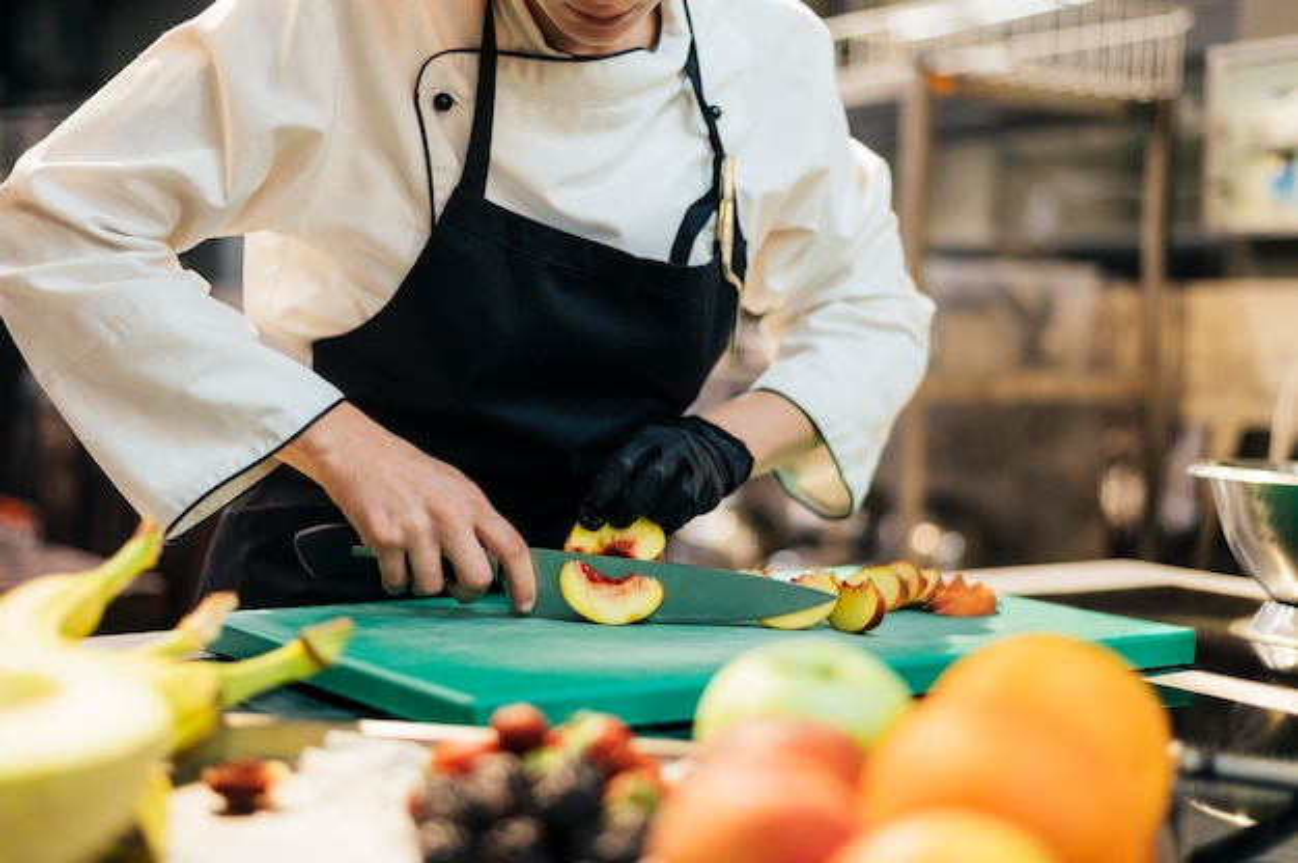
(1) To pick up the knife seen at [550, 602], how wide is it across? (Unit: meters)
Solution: 0.04
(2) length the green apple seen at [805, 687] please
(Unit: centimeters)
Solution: 8
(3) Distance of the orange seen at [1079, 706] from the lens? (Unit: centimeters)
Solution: 81
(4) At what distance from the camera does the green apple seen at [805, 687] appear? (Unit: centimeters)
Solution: 89
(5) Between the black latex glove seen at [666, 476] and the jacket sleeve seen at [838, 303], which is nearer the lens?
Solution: black latex glove
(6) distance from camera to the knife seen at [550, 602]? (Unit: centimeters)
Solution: 135
